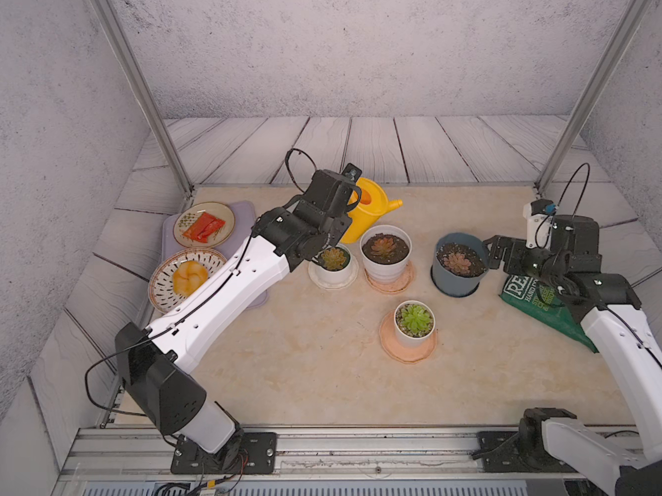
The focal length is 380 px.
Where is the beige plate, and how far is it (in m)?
(187, 216), 1.127 m
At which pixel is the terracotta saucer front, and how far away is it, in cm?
(397, 351), 87.8 cm
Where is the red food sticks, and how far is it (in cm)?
(204, 225), 109.8 cm
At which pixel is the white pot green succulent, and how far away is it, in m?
(414, 320), 0.815 m
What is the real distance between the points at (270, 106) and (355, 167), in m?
0.498
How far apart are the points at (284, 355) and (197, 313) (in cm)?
48.8
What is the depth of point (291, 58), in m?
0.953
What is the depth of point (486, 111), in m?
1.066
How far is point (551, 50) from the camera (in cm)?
93.9
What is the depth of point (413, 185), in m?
1.265
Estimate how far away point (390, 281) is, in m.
0.981
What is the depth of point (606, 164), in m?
0.976
